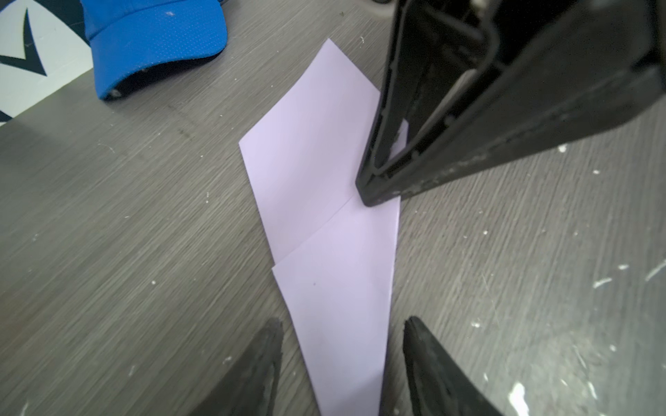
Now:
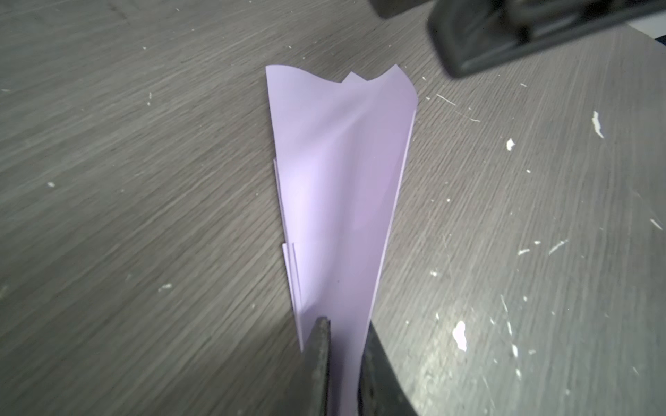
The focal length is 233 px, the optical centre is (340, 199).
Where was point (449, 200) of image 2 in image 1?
[486, 232]
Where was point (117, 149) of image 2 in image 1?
[189, 245]
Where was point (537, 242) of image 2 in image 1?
[623, 267]
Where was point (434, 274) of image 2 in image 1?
[476, 325]
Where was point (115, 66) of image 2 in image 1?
[185, 177]
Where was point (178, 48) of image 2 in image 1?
[223, 148]
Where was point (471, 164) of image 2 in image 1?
[511, 183]
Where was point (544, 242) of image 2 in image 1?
[635, 264]
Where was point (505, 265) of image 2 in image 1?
[575, 304]
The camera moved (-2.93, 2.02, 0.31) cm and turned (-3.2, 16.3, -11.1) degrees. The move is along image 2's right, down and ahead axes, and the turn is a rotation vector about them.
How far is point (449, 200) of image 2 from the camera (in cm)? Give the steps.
In image 1: (486, 232)
Lens distortion: small
Corrected for the turn = (486, 232) rotated by (3.2, -16.3, 11.1) degrees = (399, 234)
Shift in x = 399 − 449 = -50 px
Pixels from centre = 399 − 340 = 59 px
Depth = (focal length × move right − pixels from centre × move ahead) ÷ shift = (233 × (-2.93) − 59 × 0.31) ÷ (-50) = (-682.69 − 18.29) ÷ (-50) = -700.98 ÷ (-50) = 14.0 cm
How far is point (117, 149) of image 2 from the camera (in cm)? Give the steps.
In image 1: (189, 245)
Lens distortion: small
Corrected for the turn = (189, 245) rotated by (3.2, -16.3, 11.1) degrees = (64, 197)
Shift in x = 64 − 117 = -53 px
Pixels from centre = 64 − 340 = -276 px
Depth = (focal length × move right − pixels from centre × move ahead) ÷ shift = (233 × (-2.93) − (-276) × 0.31) ÷ (-53) = (-682.69 − (-85.56)) ÷ (-53) = -597.13 ÷ (-53) = 11.3 cm
